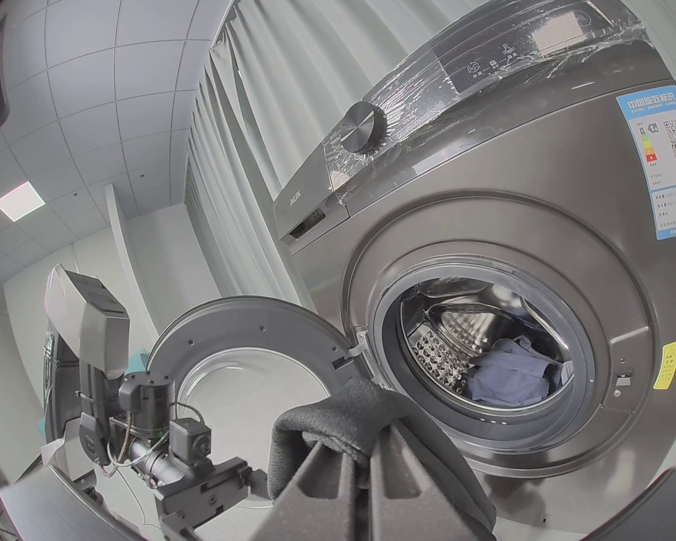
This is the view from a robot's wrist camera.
At what distance from the camera does point (256,140) appear? [metres] Digits only.
Answer:
1.338
At what distance from the camera does point (237,183) appear? [metres] Digits only.
Answer:
1.564
At what distance from the camera does point (361,240) appear? [metres] Digits only.
Answer:
0.311
At what distance from the camera does point (374,129) appear? [metres] Digits only.
Answer:
0.215
At what distance from the camera does point (396,250) appear? [metres] Digits only.
Answer:
0.287
At what distance from the camera does point (371,307) appear? [metres] Digits only.
Answer:
0.357
